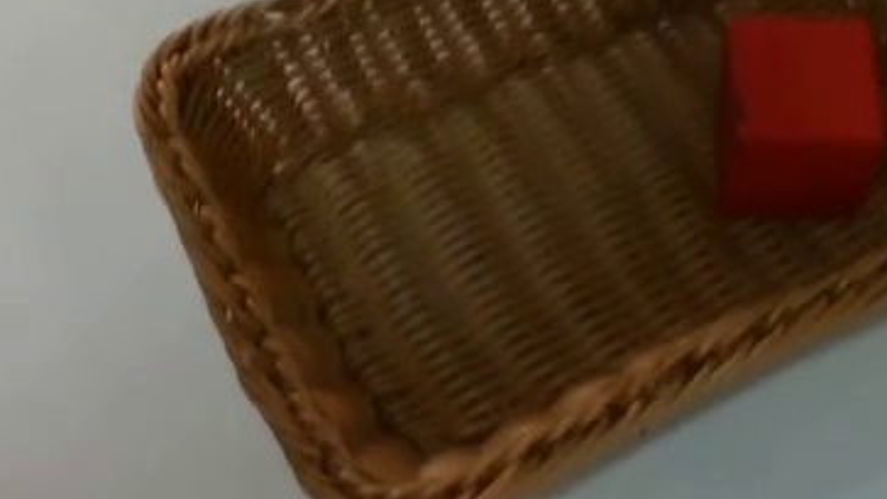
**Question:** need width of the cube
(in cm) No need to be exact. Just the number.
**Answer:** 5

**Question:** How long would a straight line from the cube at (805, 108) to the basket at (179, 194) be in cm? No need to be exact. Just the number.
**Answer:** 20

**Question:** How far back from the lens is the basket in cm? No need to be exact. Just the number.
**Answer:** 46

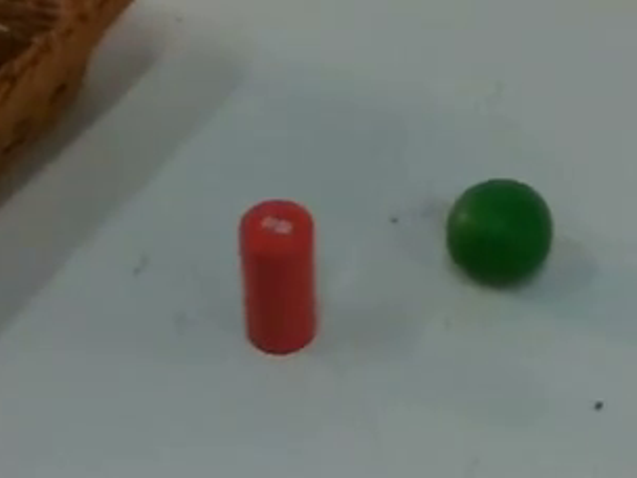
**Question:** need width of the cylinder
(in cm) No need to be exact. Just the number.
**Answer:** 3

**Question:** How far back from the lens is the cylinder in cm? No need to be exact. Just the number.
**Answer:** 48

